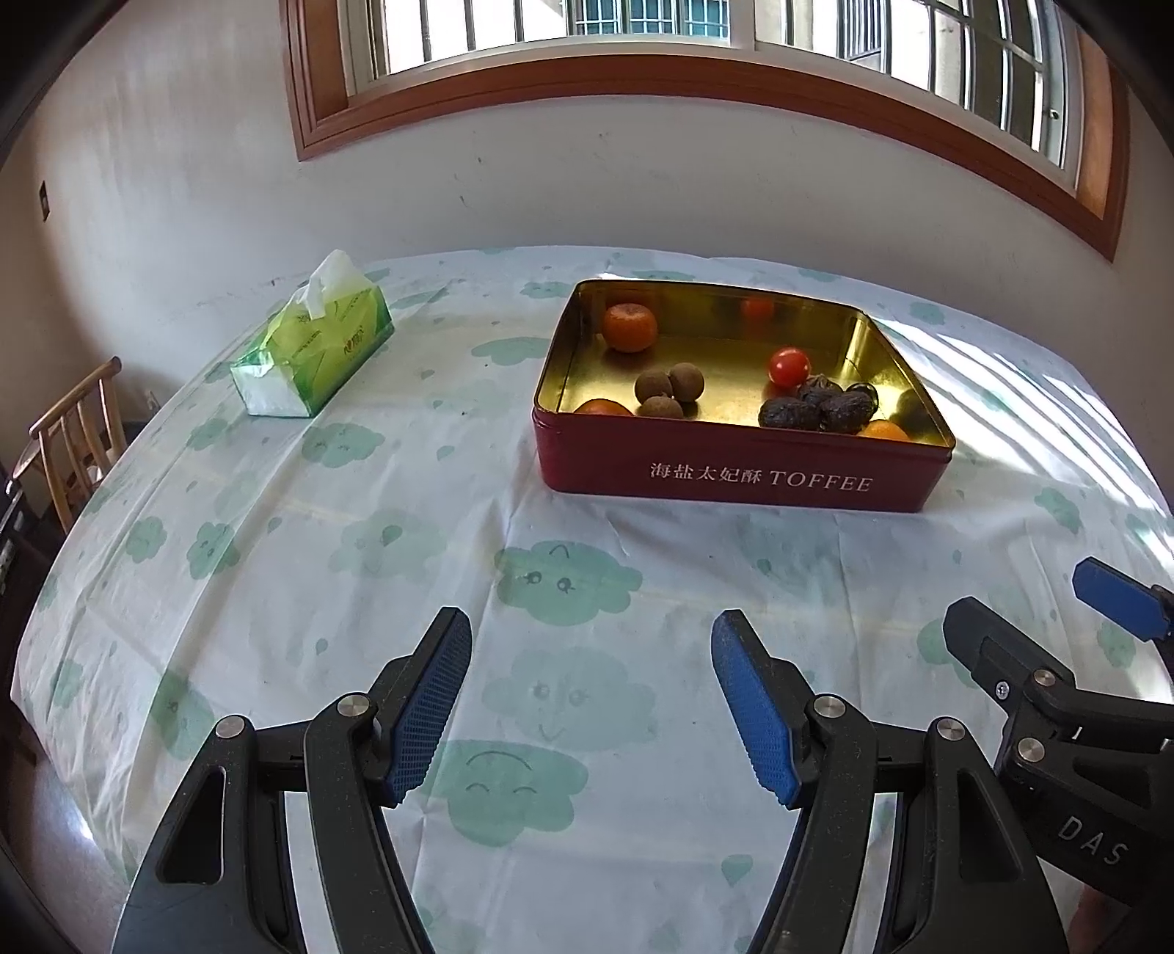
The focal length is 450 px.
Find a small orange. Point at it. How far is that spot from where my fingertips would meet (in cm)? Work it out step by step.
Where the fingertips would meet: pixel (589, 614), depth ≈ 13.1 cm
Small orange: pixel (629, 326), depth ≈ 31.5 cm
Ahead = object depth − fingertip depth = 31.5 − 13.1 = 18.4 cm
Right of the fingertips ≈ 2.9 cm
Down from the fingertips ≈ -16.0 cm
Total distance = √(ahead² + right² + down²) = √(18.4² + 2.9² + (-16.0)²) = 24.6 cm
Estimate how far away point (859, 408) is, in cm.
23.5
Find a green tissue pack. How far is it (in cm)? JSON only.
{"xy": [328, 329], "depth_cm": 30.7}
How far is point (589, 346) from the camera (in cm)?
34.3
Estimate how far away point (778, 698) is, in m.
0.076
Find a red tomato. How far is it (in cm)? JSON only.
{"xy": [789, 369], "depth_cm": 28.4}
